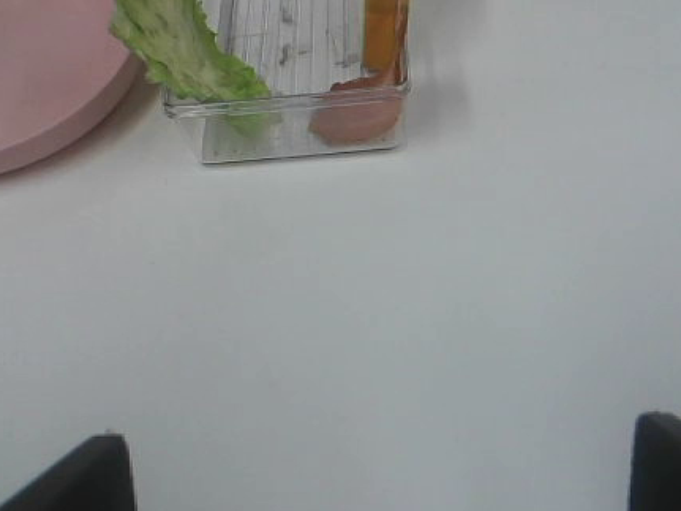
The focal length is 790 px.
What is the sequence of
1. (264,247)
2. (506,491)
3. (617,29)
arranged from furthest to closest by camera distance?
1. (617,29)
2. (264,247)
3. (506,491)

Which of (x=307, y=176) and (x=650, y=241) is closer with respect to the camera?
(x=650, y=241)

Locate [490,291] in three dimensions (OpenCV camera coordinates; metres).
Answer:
(0.074, 0.018, 0.384)

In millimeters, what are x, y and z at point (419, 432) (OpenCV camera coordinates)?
(35, 78, 346)

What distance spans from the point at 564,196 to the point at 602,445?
0.451 ft

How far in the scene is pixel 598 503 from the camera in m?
0.32

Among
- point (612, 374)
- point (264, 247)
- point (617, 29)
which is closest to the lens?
point (612, 374)

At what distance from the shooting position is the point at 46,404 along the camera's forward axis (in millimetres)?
380

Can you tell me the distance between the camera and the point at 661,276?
0.38 meters

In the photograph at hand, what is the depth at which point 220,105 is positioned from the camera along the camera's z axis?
41.8cm

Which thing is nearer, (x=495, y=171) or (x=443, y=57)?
(x=495, y=171)

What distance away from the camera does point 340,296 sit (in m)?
0.39

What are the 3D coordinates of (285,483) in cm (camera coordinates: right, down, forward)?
(-2.4, 9.9, 34.1)

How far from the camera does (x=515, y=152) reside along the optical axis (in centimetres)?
43.5

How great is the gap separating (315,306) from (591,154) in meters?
0.17

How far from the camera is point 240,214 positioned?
0.43 meters

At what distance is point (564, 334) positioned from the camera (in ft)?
1.20

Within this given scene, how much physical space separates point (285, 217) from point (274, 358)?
86mm

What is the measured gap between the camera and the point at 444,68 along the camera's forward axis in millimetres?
482

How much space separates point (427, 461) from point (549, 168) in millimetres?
178

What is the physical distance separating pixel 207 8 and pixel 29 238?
0.19m

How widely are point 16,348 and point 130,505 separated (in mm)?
310
